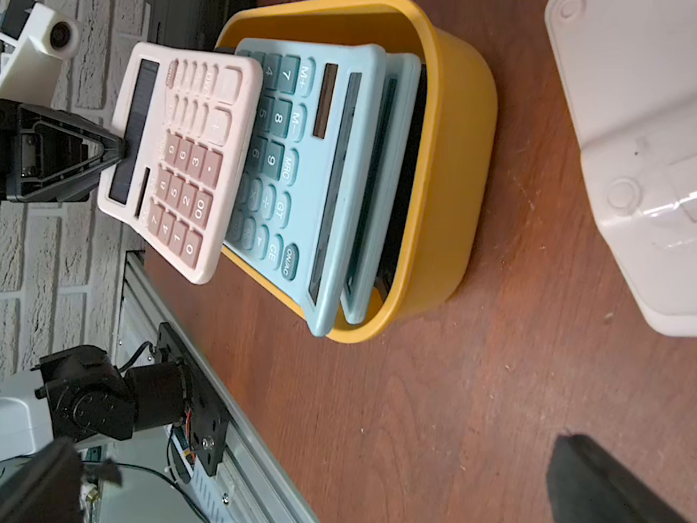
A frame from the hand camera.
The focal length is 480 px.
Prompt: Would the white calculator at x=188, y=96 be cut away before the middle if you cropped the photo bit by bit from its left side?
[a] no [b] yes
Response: b

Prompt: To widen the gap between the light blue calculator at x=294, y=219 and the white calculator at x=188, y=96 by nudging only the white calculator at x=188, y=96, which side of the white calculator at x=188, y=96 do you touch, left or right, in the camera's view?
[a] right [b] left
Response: a

